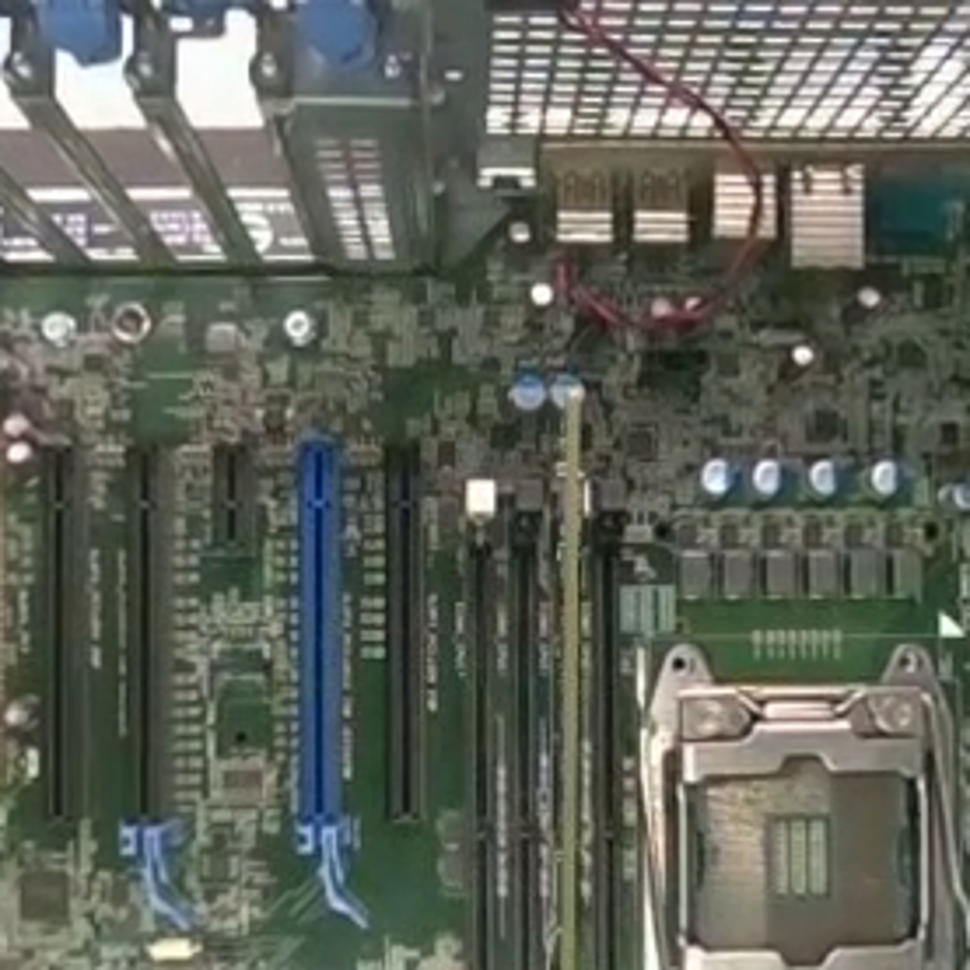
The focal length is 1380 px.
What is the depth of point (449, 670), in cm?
33.4
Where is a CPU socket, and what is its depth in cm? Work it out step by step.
Location: (807, 884)
Edge pixels: (650, 858), (958, 853)
Size in the image = √((958 − 650)² + (858 − 853)²) = 308 px
Actual size ≈ 7.5 cm
Distance = focal length × actual size / size in the image = 1380 × 7.5 / 308 = 33.6 cm
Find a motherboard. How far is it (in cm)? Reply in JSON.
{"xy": [397, 691], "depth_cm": 33.2}
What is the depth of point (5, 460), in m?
0.330
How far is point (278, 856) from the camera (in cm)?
33.2
